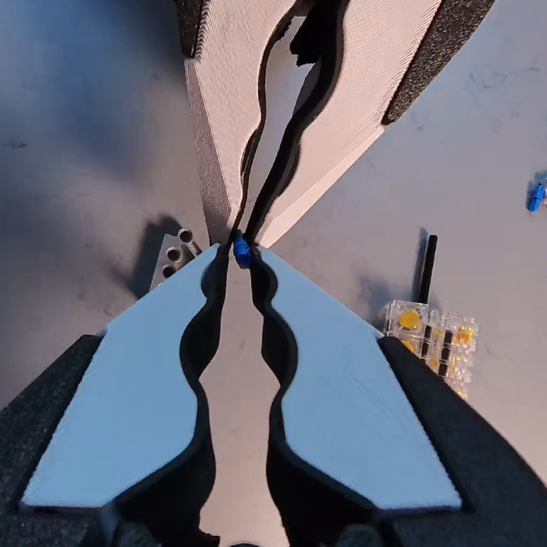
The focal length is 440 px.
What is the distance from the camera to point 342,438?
7.3cm

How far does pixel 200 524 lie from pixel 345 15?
0.648ft

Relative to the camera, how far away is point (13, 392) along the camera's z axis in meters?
0.166

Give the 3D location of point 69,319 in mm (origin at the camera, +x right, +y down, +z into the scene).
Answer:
(-86, 19, 178)

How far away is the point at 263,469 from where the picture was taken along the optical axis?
0.655ft

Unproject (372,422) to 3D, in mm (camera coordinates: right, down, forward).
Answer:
(17, 26, 77)

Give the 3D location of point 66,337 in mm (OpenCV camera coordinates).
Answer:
(-87, 27, 177)

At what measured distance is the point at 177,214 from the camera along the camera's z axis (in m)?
0.201

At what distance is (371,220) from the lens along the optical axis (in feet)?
0.785

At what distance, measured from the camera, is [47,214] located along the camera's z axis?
180 millimetres

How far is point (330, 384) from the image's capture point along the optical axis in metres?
0.084

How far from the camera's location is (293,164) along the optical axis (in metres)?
0.141

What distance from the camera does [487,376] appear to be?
0.833ft
